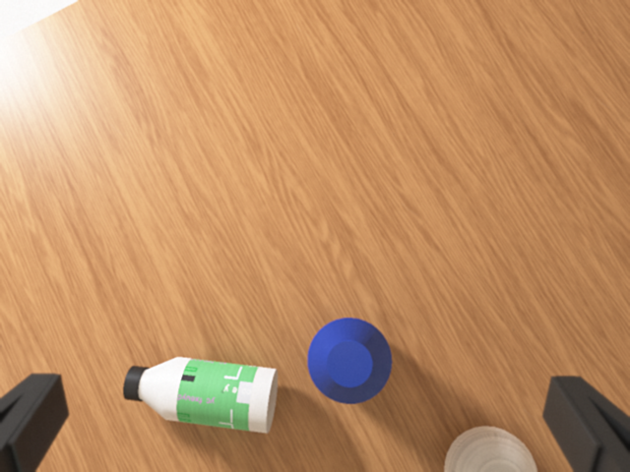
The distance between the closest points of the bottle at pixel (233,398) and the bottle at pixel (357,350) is 3.4 cm.
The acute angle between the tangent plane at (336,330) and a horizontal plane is 58 deg.
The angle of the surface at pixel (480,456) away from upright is 51 deg.
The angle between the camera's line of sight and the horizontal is 79 deg.
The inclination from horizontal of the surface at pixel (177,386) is 11 deg.
